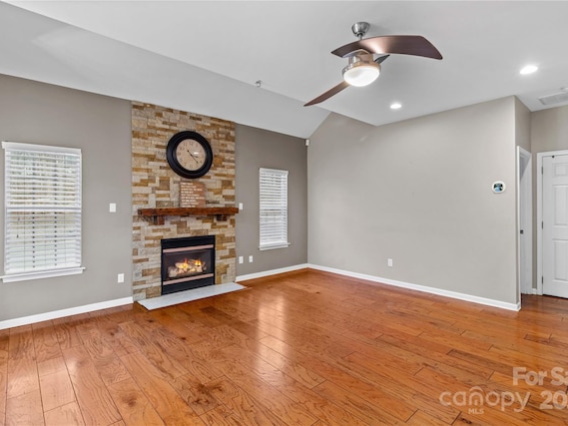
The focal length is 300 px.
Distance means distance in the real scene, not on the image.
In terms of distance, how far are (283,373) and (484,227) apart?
3461 millimetres

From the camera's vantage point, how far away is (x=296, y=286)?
519cm

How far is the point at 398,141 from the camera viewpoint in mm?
5020

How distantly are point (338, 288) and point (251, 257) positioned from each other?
5.90 feet

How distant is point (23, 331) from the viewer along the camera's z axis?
347cm

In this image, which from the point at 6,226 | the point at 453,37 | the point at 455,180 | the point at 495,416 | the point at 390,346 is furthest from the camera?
the point at 455,180

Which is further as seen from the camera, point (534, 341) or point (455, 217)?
point (455, 217)

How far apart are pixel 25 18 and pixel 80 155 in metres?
1.52

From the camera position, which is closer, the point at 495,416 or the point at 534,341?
the point at 495,416

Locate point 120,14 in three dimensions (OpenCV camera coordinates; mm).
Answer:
(-1204, -1466, 2238)

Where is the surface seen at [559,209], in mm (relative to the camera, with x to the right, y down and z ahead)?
(4117, -59, 4243)

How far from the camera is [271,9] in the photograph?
2.17 metres

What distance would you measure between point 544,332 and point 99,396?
434cm

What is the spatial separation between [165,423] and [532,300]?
16.3 feet

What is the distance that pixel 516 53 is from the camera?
2.74 meters

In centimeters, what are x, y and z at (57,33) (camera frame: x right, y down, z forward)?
(-234, -186, 317)

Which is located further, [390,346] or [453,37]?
[390,346]

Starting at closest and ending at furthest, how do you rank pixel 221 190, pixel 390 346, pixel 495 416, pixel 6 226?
pixel 495 416 → pixel 390 346 → pixel 6 226 → pixel 221 190

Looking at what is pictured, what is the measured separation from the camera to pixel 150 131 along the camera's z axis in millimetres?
4525

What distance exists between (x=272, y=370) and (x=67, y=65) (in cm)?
408

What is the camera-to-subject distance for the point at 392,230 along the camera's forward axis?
5.15 metres

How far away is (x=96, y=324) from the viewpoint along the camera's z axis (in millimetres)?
3618

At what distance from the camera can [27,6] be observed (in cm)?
218
